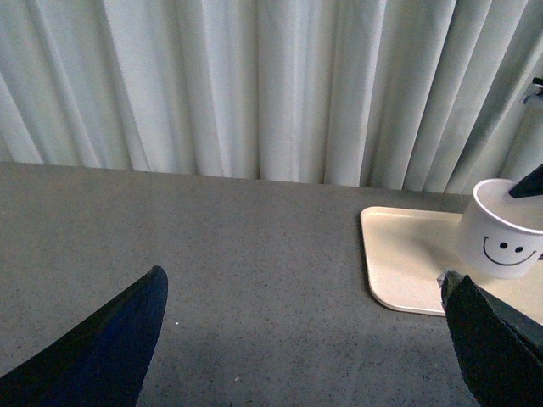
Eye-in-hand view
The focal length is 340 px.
> What's the length of the vector from pixel <320, 276> to pixel <354, 350> in inches?
Pixel <354, 350> lies at a distance from pixel <320, 276> of about 5 inches.
> Tell me the distance from the camera to pixel <354, 350>. I need it in inches.
In camera coordinates, pixel <354, 350> has a depth of 14 inches.
> Estimate the extra distance from the camera to pixel <435, 40> compared with pixel <268, 359>. I need it in inches.
The distance from the camera to pixel <435, 40> exceeds that to pixel <268, 359> by 6 inches.
> How far away from the viewer does pixel <320, 276> sit in inches?
The scene depth at pixel <320, 276> is 18 inches.
> Can you tell how far pixel <397, 30> is from the camera in inches?
From where the picture was taken, pixel <397, 30> is about 21 inches away.
